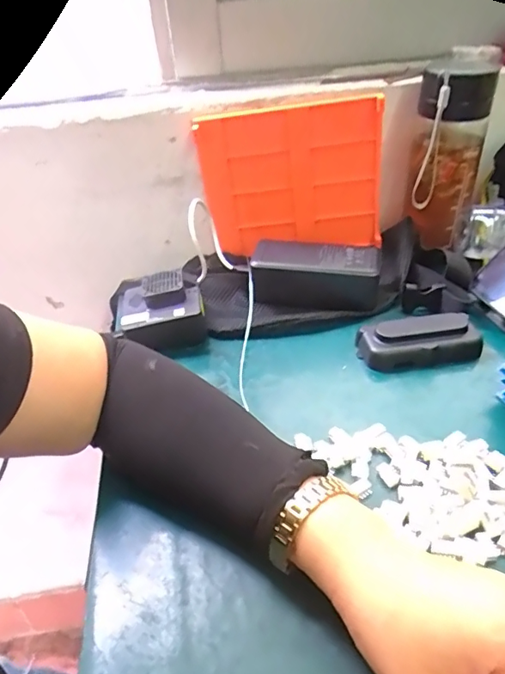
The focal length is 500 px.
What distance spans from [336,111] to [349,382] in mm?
274

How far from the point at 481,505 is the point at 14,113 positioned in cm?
54.8

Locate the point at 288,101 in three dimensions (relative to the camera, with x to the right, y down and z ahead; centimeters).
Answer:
(3.7, -24.7, 52.0)

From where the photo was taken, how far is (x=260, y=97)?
52.5 cm

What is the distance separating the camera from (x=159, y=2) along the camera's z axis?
0.52 meters

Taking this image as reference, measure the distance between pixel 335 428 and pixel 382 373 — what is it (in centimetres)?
8.6

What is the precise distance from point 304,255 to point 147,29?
1.284 ft

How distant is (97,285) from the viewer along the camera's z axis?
59.6 centimetres

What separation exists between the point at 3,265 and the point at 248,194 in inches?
11.58

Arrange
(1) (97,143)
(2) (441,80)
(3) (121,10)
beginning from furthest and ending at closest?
1. (3) (121,10)
2. (1) (97,143)
3. (2) (441,80)

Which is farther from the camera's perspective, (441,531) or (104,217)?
(104,217)

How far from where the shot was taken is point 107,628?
0.924 feet

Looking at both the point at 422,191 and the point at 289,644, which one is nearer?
the point at 289,644

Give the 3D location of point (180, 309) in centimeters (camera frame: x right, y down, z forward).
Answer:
(-6.8, -2.6, 46.9)

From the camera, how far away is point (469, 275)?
524mm

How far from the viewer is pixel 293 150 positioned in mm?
533

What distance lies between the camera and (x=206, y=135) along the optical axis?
20.58 inches

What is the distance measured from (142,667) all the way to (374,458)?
19.8 cm

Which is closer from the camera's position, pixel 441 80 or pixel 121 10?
pixel 441 80

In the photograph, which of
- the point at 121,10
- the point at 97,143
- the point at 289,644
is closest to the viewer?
the point at 289,644

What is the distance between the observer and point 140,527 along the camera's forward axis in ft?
1.10

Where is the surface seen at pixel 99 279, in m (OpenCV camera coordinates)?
(-0.183, -0.068, 0.593)

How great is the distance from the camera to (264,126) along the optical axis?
1.718 ft
